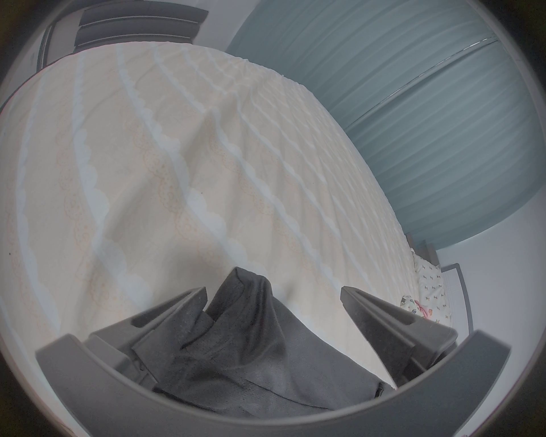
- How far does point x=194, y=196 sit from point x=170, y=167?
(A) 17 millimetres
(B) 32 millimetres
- (B)
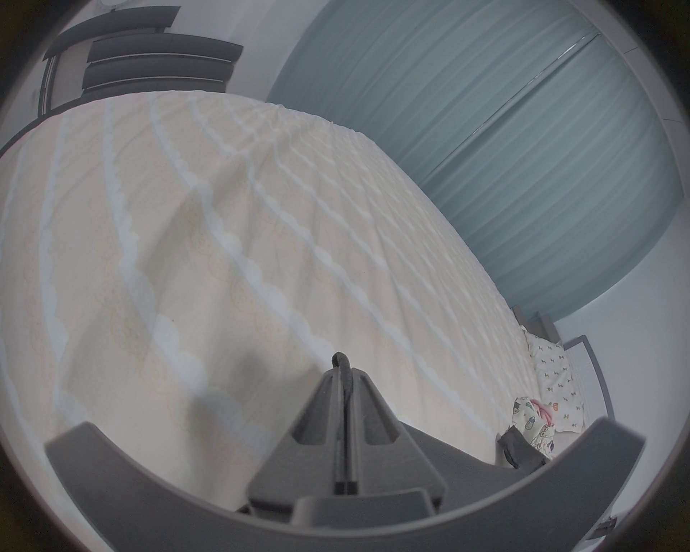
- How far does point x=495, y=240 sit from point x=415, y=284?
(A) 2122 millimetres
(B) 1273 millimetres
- (B)
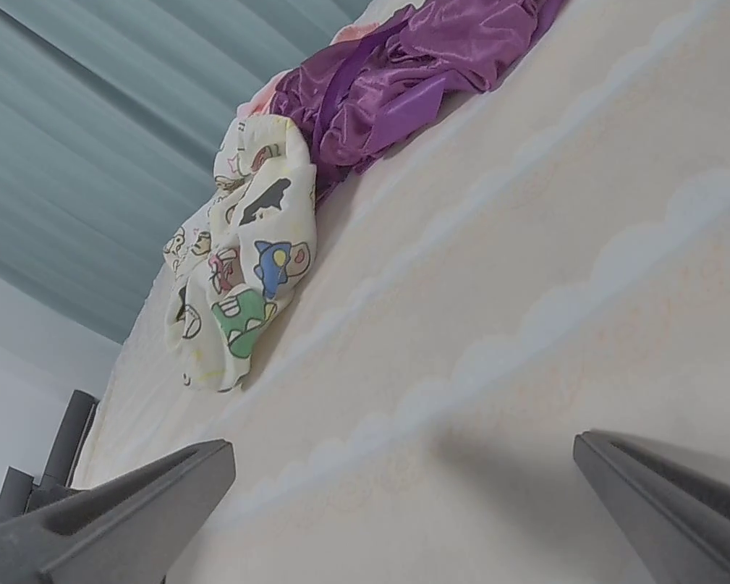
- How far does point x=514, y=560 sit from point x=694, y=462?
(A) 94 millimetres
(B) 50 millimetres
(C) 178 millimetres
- (B)
